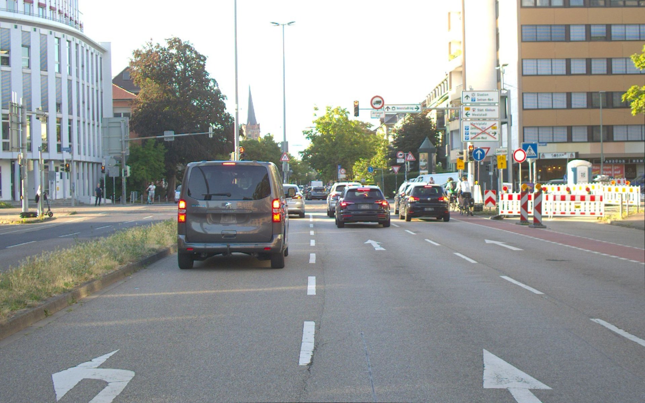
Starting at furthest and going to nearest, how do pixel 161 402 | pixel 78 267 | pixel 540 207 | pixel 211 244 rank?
pixel 540 207
pixel 211 244
pixel 78 267
pixel 161 402

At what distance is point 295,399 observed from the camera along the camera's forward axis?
27.2ft

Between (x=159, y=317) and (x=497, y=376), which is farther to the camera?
(x=159, y=317)

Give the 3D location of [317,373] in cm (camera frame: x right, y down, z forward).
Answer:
(-2, 143, 938)

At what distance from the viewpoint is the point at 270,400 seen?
8217 mm

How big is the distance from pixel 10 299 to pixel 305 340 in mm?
4101

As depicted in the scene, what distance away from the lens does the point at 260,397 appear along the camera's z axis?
8.32m

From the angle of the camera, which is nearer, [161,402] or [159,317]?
[161,402]

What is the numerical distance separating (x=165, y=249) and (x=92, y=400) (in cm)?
1494

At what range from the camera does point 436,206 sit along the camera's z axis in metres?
44.6

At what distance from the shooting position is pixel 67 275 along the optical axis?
1558 centimetres

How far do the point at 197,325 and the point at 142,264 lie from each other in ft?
24.3

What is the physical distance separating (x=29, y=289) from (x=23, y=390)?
6042 mm

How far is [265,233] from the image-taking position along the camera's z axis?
63.0ft

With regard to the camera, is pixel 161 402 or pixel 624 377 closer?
pixel 161 402

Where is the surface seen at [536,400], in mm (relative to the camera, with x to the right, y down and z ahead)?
(1532, 1428, 8161)

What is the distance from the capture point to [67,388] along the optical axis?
8.65m

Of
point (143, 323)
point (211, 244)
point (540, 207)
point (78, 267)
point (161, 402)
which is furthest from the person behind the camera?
point (540, 207)

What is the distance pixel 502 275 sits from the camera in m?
19.1

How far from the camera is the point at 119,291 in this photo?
16.2 meters

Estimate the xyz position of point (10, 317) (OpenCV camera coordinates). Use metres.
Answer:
(-3.16, 1.22, 11.72)

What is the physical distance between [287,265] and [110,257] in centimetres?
307

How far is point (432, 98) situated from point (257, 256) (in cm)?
4000
